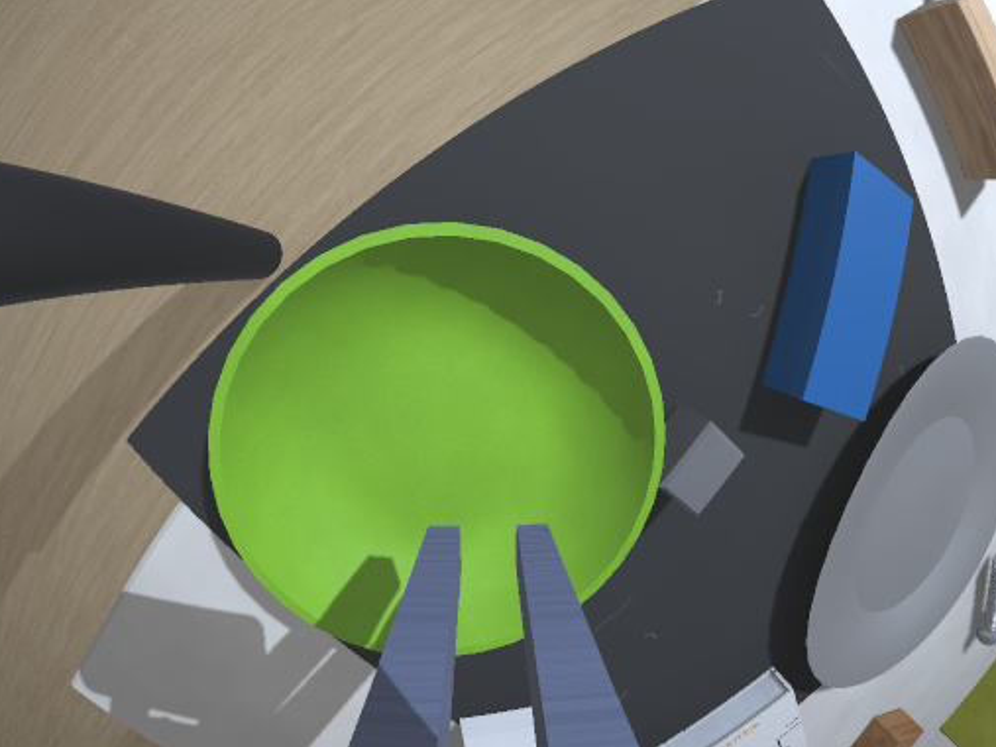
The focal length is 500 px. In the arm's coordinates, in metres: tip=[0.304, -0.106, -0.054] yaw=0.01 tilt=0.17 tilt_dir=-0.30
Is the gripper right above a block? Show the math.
Block: at (696, 459)
Spot straight below the gripper: (467, 482)
Error right in the picture ≈ 0.064 m
Error up in the picture ≈ 0.008 m
Picture right, in the arm's axes = (cos(yaw), sin(yaw)) = (cos(0.01), sin(0.01)) = (1.000, 0.010)
Picture up, in the arm's axes = (-sin(yaw), cos(yaw)) = (-0.010, 1.000)
Move = error right · picture right + error up · picture up = 0.064 · (1.000, 0.010) + 0.008 · (-0.010, 1.000) = (0.064, 0.009) m
Goal = tip + move = (0.304, -0.106) + (0.064, 0.009) = (0.368, -0.097) m
Length of the move = √(0.064² + 0.009²) = 0.065 m
Lined up (within 0.02 m)? 0.065 ≥ 0.02, so no
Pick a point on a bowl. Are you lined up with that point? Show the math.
Bowl: at (433, 427)
Spot straight below the gripper: (467, 482)
Error right in the picture ≈ -0.010 m
Error up in the picture ≈ 0.018 m
Picture right, in the arm's axes = (cos(yaw), sin(yaw)) = (cos(0.01), sin(0.01)) = (1.000, 0.010)
Picture up, in the arm's axes = (-sin(yaw), cos(yaw)) = (-0.010, 1.000)
Move = error right · picture right + error up · picture up = -0.010 · (1.000, 0.010) + 0.018 · (-0.010, 1.000) = (-0.010, 0.018) m
Goal = tip + move = (0.304, -0.106) + (-0.010, 0.018) = (0.294, -0.088) m
Length of the move = √((-0.010)² + 0.018²) = 0.021 m
Lined up (within 0.02 m)? 0.021 ≥ 0.02, so no
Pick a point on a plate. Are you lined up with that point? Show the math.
Plate: at (918, 516)
Spot straight below the gripper: (467, 482)
Error right in the picture ≈ 0.239 m
Error up in the picture ≈ -0.047 m
Picture right, in the arm's axes = (cos(yaw), sin(yaw)) = (cos(0.01), sin(0.01)) = (1.000, 0.010)
Picture up, in the arm's axes = (-sin(yaw), cos(yaw)) = (-0.010, 1.000)
Move = error right · picture right + error up · picture up = 0.239 · (1.000, 0.010) + (-0.047) · (-0.010, 1.000) = (0.239, -0.045) m
Goal = tip + move = (0.304, -0.106) + (0.239, -0.045) = (0.543, -0.151) m
Length of the move = √(0.239² + (-0.045)²) = 0.243 m
Lined up (within 0.02 m)? 0.243 ≥ 0.02, so no
